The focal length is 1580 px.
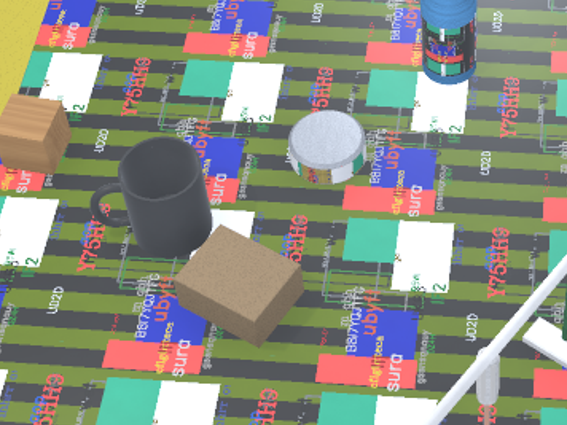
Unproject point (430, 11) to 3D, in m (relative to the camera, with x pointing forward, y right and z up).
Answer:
(1.740, 0.162, 0.222)

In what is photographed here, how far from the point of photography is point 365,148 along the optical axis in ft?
5.743

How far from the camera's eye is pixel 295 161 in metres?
1.740

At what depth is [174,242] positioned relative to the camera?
1686 millimetres

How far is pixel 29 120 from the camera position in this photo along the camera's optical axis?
5.789 ft

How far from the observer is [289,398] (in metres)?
1.588

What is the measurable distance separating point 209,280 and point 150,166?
161 mm

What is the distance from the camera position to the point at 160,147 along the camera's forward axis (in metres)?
1.690

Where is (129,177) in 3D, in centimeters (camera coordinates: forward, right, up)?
(169.2, -16.2, 3.7)

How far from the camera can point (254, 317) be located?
1.591 m

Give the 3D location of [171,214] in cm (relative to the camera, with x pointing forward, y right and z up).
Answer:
(164.8, -11.5, -0.1)

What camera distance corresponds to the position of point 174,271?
1696mm

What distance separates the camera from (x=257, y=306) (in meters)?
1.599
